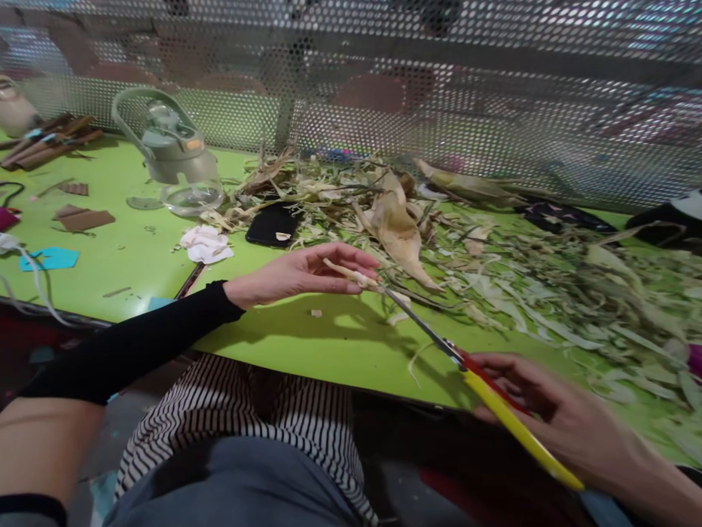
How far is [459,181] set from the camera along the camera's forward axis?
0.608m

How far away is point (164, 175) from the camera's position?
27.2 centimetres

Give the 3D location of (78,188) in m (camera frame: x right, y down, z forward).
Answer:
(-0.521, -0.199, 0.314)

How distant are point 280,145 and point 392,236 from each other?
390 mm

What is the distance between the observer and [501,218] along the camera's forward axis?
2.109ft

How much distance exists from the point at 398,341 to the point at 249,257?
0.248 metres

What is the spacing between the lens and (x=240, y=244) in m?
0.355

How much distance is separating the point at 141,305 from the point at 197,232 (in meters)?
0.163

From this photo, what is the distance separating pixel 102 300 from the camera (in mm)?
219

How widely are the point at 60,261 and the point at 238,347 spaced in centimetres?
31.7

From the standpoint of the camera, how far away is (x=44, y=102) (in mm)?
390

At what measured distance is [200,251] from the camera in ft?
1.004

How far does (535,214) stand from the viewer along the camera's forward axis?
686mm

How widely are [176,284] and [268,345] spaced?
0.167 metres

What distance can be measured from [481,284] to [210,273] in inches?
16.25

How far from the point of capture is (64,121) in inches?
13.99

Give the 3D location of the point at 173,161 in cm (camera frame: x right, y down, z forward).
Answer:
(-23.4, -18.8, 26.4)

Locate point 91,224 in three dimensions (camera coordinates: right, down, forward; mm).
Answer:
(-418, -88, 274)

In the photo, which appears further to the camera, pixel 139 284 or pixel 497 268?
pixel 497 268

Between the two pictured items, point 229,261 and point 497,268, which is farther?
point 497,268
